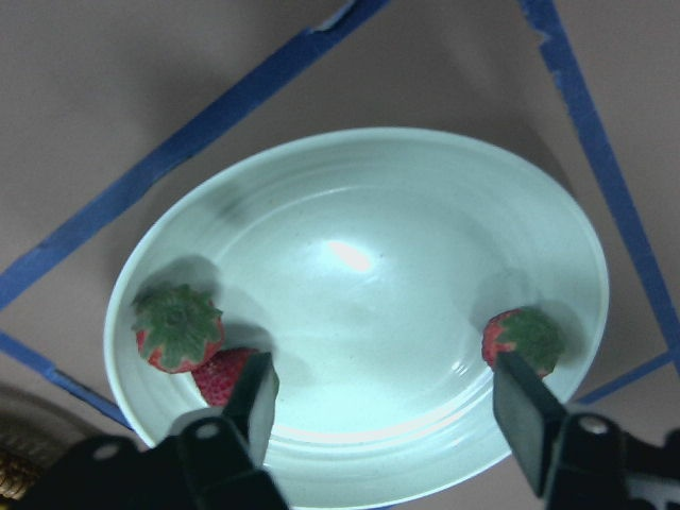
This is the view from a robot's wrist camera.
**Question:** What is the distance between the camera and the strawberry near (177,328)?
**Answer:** Depth: 18.1 centimetres.

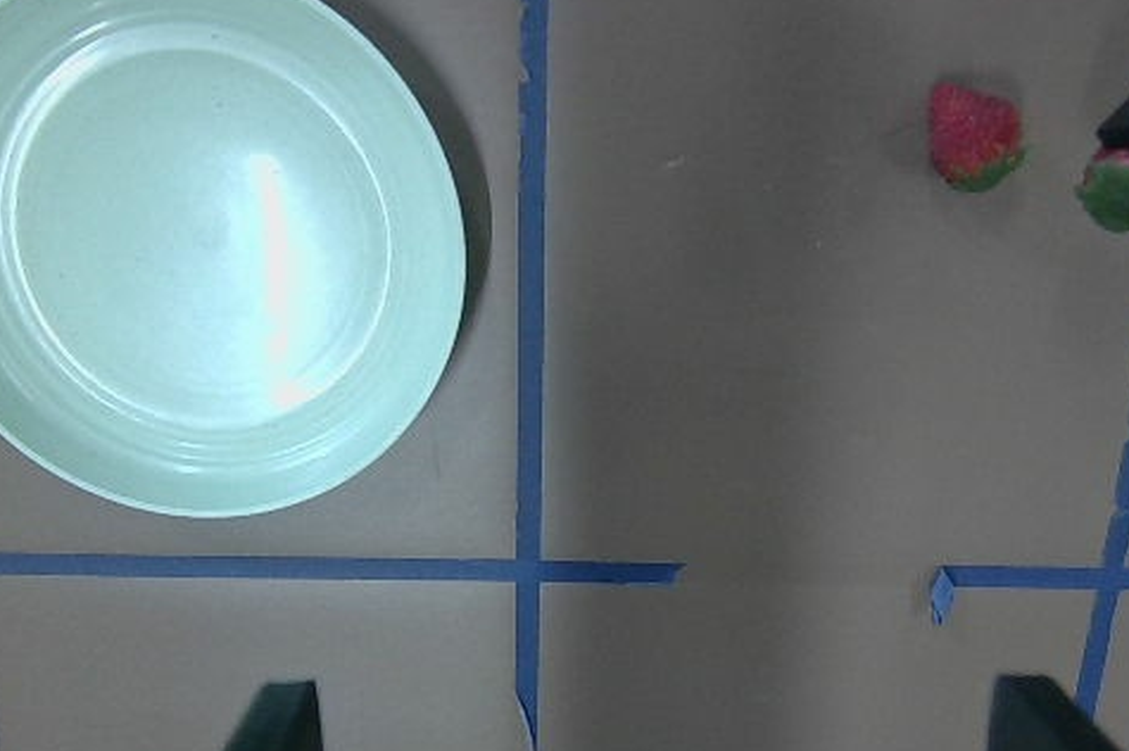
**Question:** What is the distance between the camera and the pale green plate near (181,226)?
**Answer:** Depth: 40.5 centimetres.

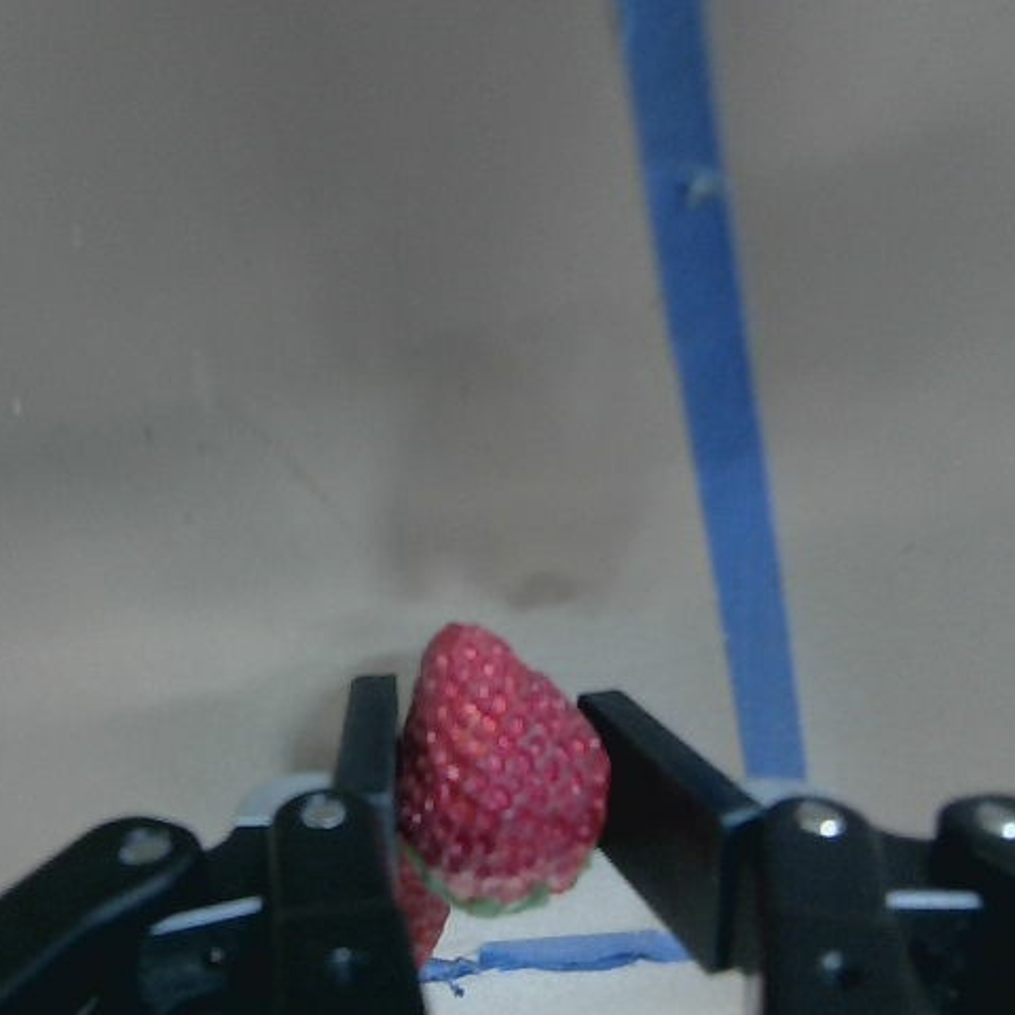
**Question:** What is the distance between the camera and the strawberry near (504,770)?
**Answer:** Depth: 12.8 centimetres.

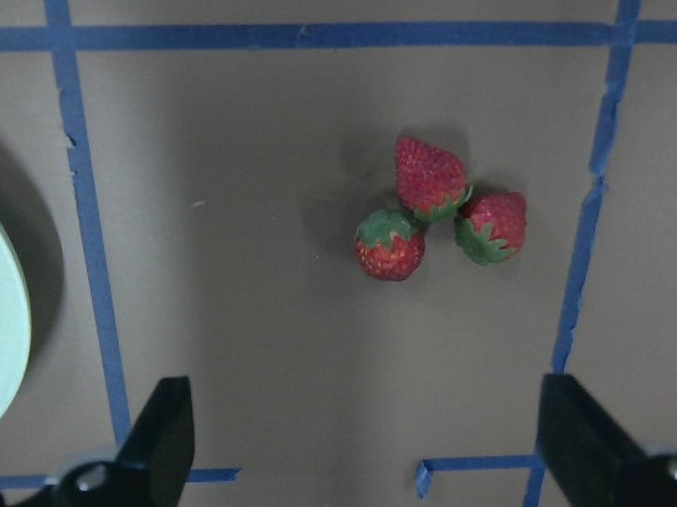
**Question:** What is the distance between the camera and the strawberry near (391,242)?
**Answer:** Depth: 25.3 centimetres.

